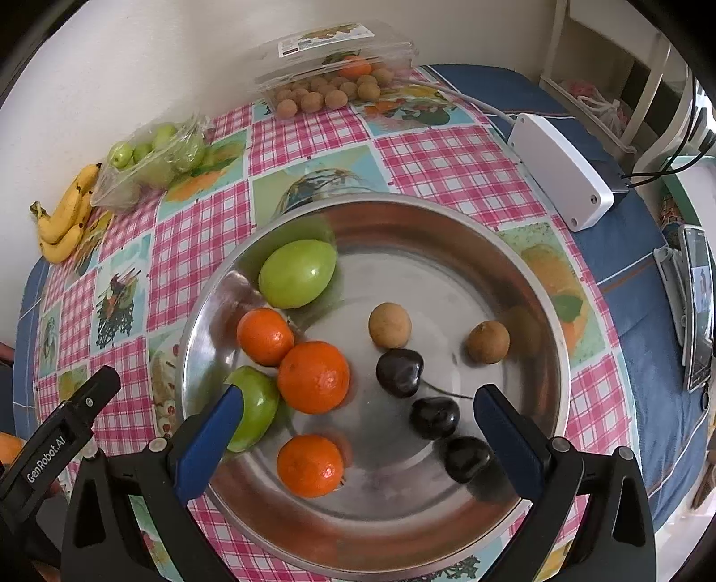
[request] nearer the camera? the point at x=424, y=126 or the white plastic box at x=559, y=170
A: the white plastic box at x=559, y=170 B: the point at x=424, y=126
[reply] A
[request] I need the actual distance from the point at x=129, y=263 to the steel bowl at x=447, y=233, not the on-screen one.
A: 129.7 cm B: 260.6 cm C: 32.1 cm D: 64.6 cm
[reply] C
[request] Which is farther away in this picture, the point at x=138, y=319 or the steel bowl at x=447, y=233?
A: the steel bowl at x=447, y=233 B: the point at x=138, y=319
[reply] B
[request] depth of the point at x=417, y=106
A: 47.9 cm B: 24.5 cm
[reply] B
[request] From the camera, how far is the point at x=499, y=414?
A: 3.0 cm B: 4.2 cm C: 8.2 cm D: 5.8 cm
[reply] C
